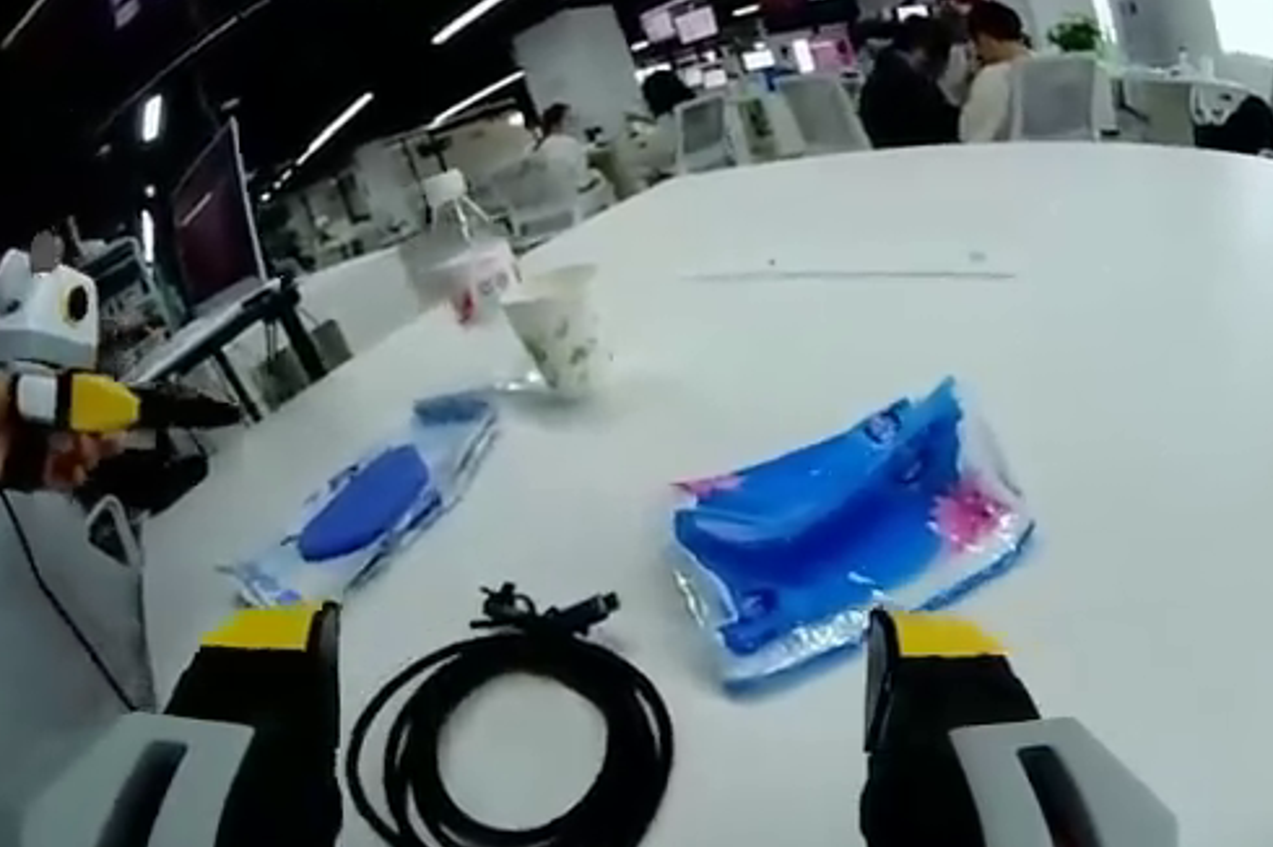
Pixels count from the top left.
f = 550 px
Q: Assuming identical actual sizes, which would cover more pixels: the blue tissue pack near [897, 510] or the cup?
A: the blue tissue pack
Q: After a quarter turn clockwise of the image, which of the cup or the blue tissue pack lies closer to the right edge?
A: the cup
Q: With y growing downward, would a filter keeping objects whose y is smaller than the y of the cup keep the blue tissue pack?
A: no
Q: To line the blue tissue pack up horizontally with the cup in the image, which way should it not slide, left or right?
A: right
Q: To keep a tool well away from the cup, on which side of the blue tissue pack should it wait, left or right in the image?
A: right
